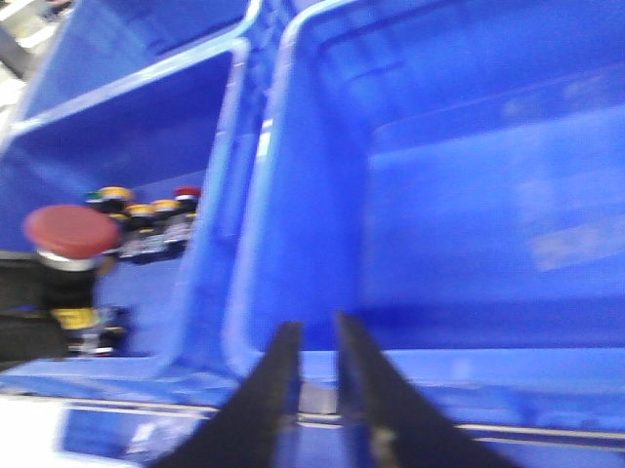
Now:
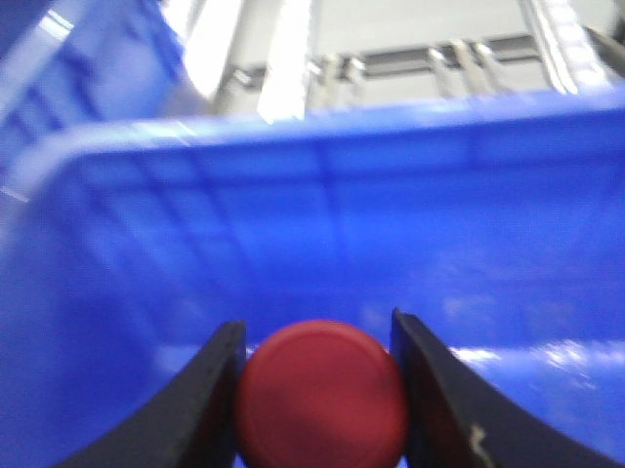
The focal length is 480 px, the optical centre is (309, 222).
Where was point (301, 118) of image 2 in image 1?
out of view
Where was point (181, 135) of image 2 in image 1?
out of view
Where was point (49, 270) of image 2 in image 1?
[305, 87]
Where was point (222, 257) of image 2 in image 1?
[398, 85]
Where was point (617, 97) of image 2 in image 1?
out of view
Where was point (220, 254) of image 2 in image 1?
[396, 83]
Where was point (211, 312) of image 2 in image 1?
[395, 133]
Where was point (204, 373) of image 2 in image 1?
on the gripper
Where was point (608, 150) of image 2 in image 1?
out of view
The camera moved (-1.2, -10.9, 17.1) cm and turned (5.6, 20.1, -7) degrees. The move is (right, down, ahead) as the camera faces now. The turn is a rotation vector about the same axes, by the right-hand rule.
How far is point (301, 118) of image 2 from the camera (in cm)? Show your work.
Match in image 1: out of view, so can't triangulate
Depth ~ 22.9 cm
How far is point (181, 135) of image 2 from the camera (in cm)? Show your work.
Match in image 1: out of view, so can't triangulate
Depth ~ 23.6 cm
